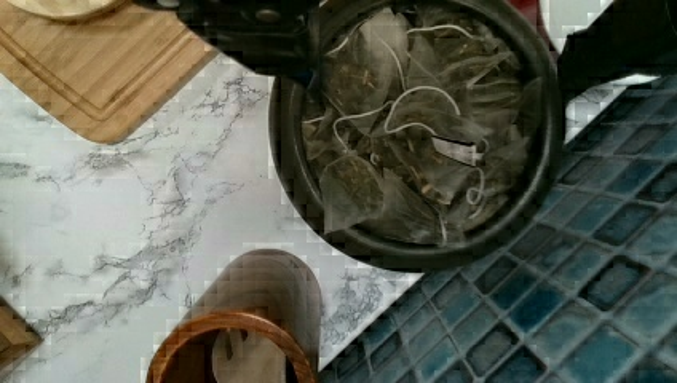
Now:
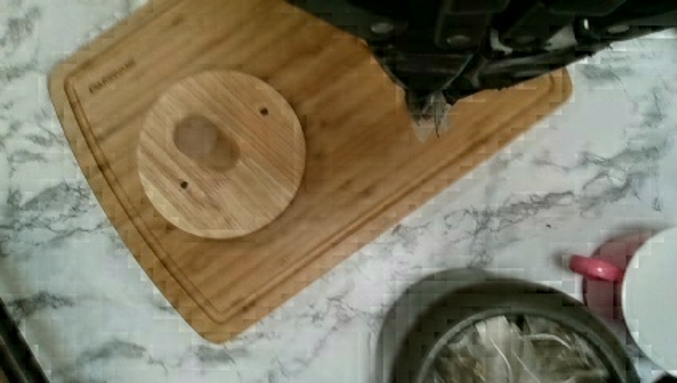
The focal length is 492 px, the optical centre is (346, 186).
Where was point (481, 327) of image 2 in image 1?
[365, 25]
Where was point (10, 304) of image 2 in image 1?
out of view
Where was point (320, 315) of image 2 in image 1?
[219, 103]
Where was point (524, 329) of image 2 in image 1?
[417, 23]
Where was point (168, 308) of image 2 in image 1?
[46, 118]
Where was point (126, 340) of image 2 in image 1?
[7, 161]
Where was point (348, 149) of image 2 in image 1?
out of view
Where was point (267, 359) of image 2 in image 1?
[168, 158]
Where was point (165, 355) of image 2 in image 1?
[53, 169]
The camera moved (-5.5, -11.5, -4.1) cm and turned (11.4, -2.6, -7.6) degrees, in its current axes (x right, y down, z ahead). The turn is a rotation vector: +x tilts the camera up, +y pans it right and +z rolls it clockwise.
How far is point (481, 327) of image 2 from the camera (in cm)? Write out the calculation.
Same point in image 1: (365, 25)
Lens distortion: small
With the camera's turn undone = (365, 25) rotated by (-11.4, 2.6, 7.6) degrees = (400, 133)
Shift in y = 133 - 327 = -194 px
Pixels from centre = 133 - 186 = -53 px
Depth = (focal length · move down - pixels from centre · move ahead) / shift = (492 · (-11.5) - (-53) · (-4.1)) / (-194) = (-5658 - 217.3) / (-194) = -5875.3 / (-194) = 30.3 cm
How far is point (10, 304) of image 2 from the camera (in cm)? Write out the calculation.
Same point in image 1: out of view, so can't triangulate
Estimated depth ≈ 44.9 cm
